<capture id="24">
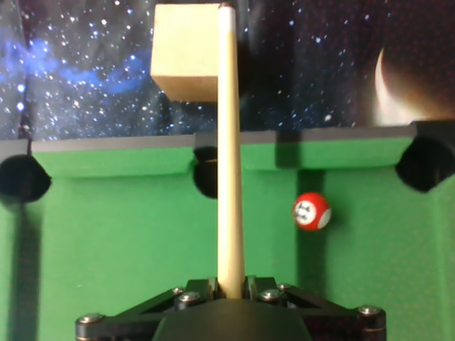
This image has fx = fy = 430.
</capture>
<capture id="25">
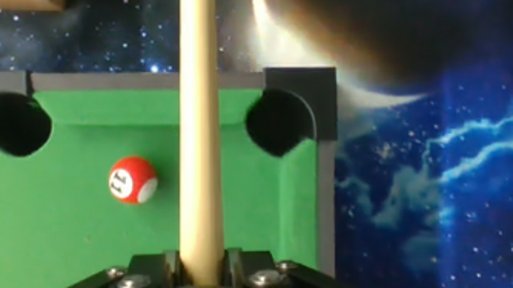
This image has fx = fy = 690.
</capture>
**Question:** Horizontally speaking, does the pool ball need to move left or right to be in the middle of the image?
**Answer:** right

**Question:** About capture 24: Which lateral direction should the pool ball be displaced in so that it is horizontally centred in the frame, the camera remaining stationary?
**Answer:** left

